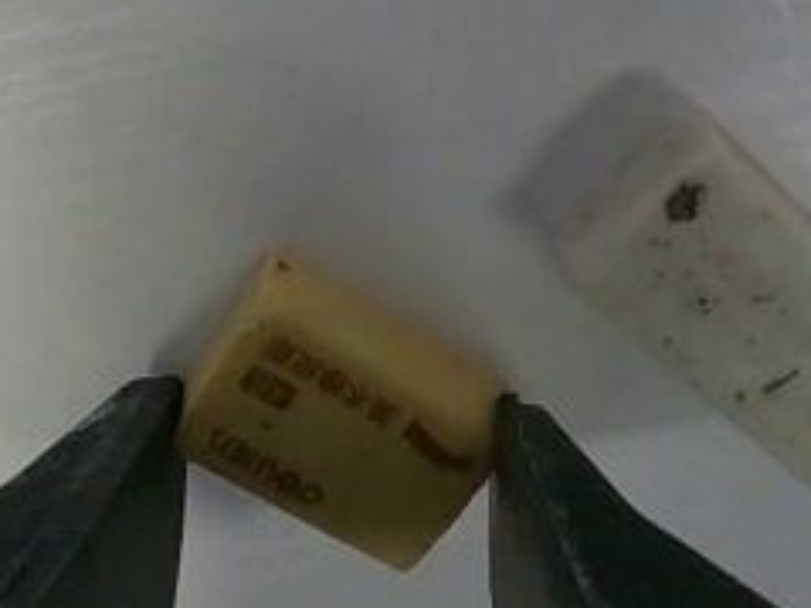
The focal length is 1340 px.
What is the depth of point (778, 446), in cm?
14.3
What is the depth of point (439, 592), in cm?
16.6
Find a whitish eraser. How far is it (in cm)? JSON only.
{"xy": [693, 246], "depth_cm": 13.1}
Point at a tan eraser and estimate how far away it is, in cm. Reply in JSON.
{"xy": [337, 412], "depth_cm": 13.8}
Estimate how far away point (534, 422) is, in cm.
13.3
